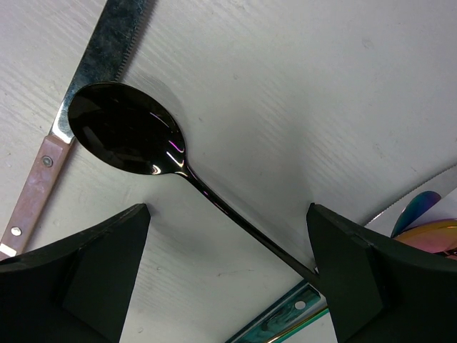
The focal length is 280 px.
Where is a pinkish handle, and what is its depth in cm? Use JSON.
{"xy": [53, 153], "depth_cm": 13.5}
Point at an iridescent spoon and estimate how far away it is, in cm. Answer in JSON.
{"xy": [425, 199], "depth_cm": 14.5}
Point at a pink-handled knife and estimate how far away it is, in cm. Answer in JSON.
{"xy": [108, 50], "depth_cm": 12.2}
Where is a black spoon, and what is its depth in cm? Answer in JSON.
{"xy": [116, 121], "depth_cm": 11.9}
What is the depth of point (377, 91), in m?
0.13
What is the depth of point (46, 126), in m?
0.14
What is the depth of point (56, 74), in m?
0.13
